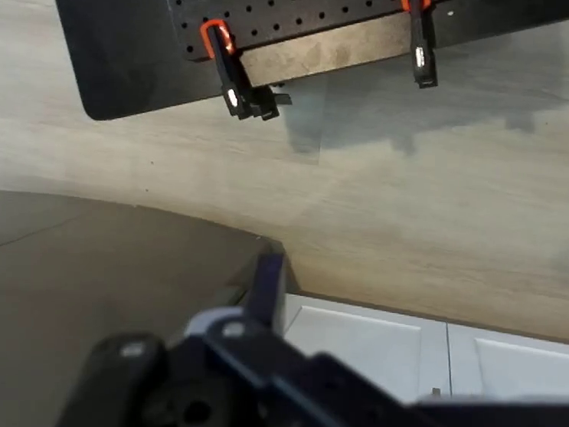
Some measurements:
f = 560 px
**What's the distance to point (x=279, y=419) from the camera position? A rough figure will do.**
9 centimeters

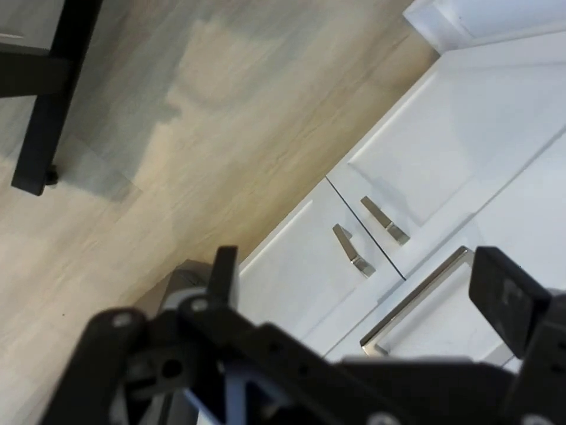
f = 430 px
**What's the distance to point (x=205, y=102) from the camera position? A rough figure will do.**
106 centimeters

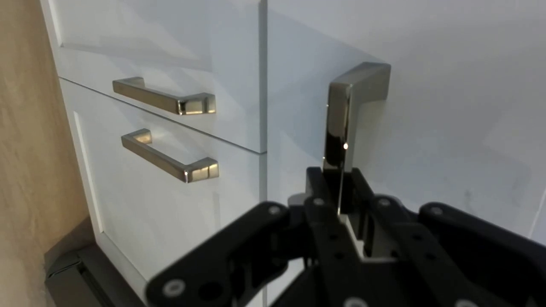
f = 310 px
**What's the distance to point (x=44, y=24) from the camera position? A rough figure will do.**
65 centimeters

